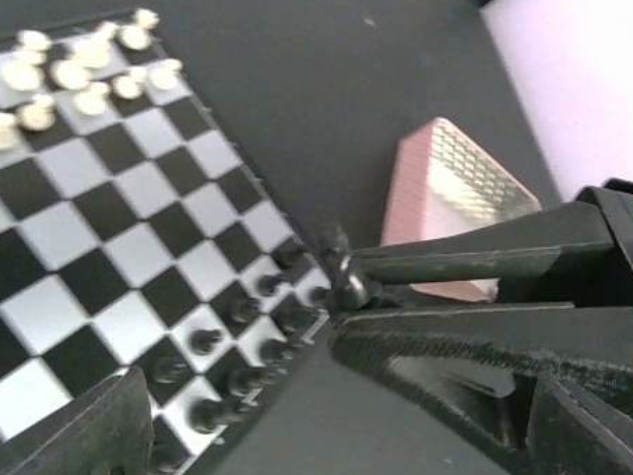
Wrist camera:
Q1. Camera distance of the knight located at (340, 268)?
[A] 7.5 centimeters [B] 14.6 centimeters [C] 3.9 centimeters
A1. B

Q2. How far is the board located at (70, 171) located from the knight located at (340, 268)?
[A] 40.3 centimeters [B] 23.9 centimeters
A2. B

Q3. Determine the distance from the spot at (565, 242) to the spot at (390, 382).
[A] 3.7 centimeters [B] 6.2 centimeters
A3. B

